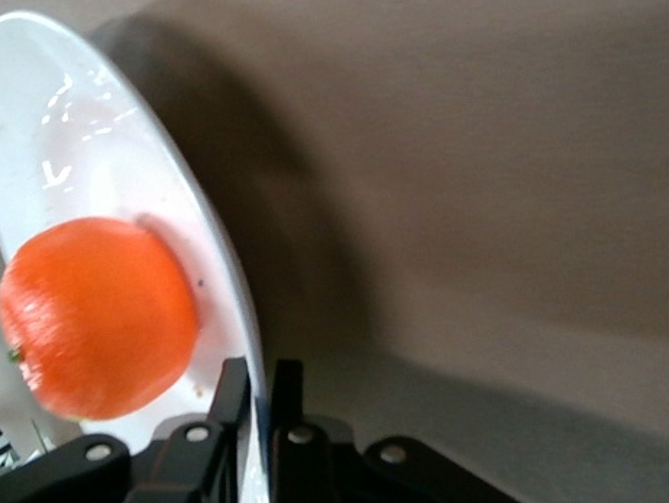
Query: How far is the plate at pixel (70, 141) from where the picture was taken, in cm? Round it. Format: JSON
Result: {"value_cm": 22}
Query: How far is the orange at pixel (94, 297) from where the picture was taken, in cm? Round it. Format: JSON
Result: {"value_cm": 18}
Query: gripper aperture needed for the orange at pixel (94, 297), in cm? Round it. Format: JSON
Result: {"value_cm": 6}
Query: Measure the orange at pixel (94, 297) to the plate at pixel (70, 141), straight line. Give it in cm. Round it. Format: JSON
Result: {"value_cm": 8}
